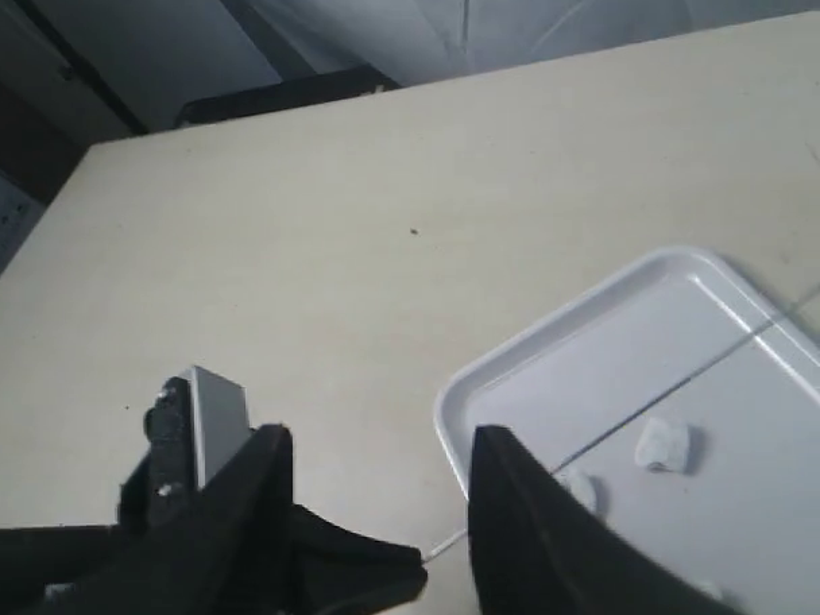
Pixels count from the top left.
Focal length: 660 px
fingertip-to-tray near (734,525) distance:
27cm
